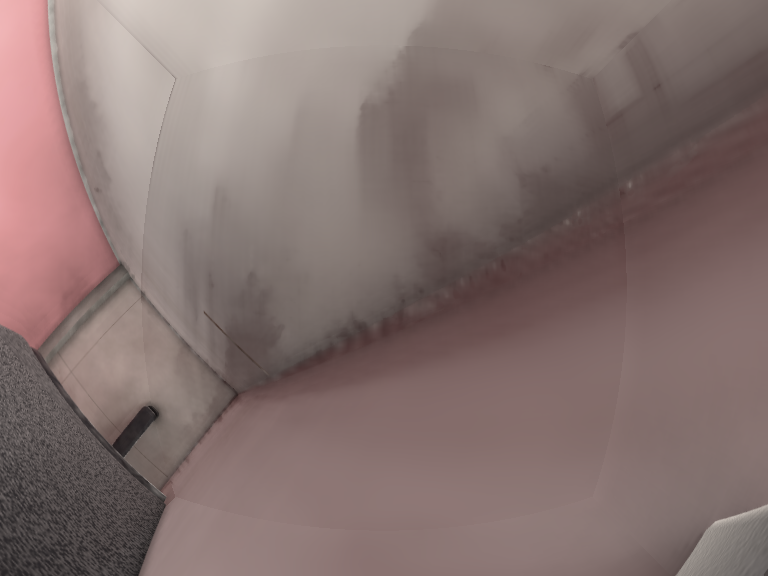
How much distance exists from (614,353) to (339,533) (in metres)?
0.079

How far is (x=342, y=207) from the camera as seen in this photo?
13.4 cm

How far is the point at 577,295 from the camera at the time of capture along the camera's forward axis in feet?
0.222

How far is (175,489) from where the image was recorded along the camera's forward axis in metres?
0.416

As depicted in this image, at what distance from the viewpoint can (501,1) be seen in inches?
2.03

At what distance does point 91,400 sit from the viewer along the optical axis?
710 millimetres

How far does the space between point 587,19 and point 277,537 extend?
0.597 ft

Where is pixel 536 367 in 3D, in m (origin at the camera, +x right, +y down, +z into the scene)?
(0.034, 0.018, 0.063)

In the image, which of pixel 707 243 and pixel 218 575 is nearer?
pixel 707 243

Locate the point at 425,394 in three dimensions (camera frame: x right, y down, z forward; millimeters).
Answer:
(13, 33, 92)

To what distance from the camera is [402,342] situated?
0.146m

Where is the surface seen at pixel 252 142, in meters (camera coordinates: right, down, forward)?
(-0.066, -0.073, 0.133)

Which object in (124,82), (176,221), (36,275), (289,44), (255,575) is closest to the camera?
(255,575)

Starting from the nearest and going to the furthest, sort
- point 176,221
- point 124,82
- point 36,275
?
point 124,82 → point 176,221 → point 36,275

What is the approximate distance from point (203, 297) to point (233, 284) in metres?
0.148

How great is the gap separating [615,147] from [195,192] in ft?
0.821

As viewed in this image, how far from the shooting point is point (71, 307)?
0.716 m

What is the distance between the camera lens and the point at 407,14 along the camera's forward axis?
65mm

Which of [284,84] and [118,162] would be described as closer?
[284,84]

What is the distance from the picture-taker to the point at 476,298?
11.7 centimetres

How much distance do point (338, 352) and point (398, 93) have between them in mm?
187

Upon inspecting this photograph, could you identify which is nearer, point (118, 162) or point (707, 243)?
point (707, 243)

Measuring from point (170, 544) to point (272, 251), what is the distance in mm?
276
